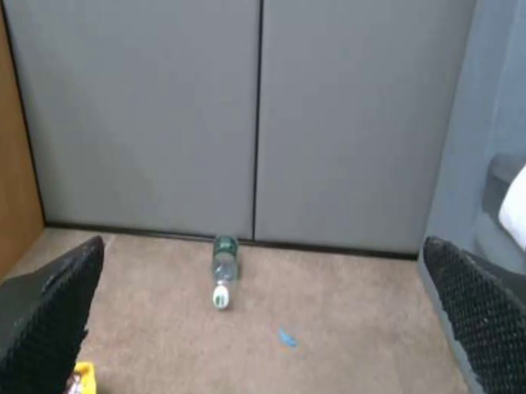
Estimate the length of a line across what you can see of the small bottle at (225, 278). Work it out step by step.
Physical size: about 15.0 cm
Endpoints: (225, 236), (225, 308)
Size in pixels = 308 - 236 = 72 px
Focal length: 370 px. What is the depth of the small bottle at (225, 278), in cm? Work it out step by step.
Depth = focal length * physical size / size in pixels = 370 * 15.0 / 72 = 77.1 cm
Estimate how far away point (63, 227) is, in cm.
100.6
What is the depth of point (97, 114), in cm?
87.0
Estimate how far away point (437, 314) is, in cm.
73.3
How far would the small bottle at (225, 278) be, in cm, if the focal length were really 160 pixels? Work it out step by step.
Depth = focal length * physical size / size in pixels = 160 * 15.0 / 72 = 33.3 cm
